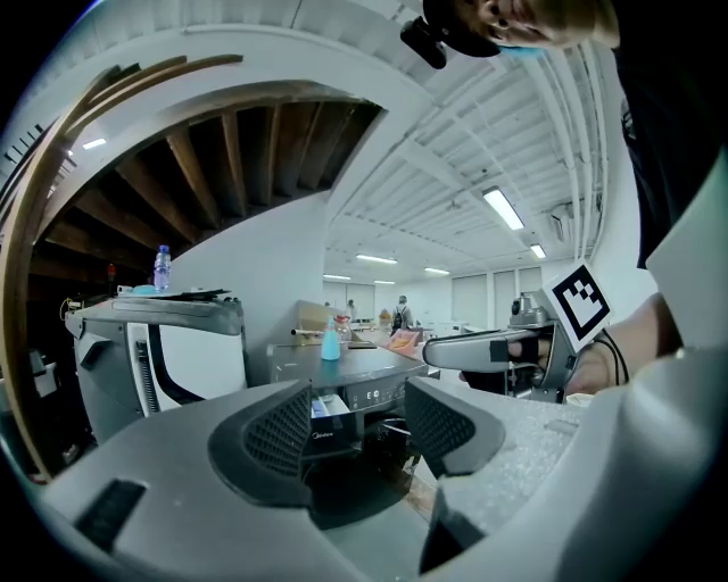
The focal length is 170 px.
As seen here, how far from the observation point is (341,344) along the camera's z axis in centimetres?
100.8

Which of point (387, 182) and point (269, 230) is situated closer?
point (269, 230)

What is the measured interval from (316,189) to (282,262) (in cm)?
101.2

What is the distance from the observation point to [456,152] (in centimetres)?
139.1

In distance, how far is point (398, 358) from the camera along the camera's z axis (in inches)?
29.90

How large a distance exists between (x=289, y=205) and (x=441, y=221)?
8.406 feet

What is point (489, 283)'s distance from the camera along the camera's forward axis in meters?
4.625

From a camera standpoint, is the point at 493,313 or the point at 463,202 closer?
the point at 463,202

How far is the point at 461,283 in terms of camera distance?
5.227 m

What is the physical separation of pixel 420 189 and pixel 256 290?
240.7 centimetres

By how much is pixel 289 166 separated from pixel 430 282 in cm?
534.0

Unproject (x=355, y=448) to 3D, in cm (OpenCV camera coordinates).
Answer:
(-1.8, 40.3, 34.0)

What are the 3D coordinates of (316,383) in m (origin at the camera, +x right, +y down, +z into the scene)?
(-0.140, 0.290, 0.477)

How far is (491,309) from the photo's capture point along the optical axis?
447.2 centimetres

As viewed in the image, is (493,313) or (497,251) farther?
(493,313)

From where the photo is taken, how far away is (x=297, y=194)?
1804 mm

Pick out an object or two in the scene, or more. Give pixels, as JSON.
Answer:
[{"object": "drawer", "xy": [329, 408]}]

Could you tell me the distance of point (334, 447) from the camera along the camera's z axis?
0.319 meters
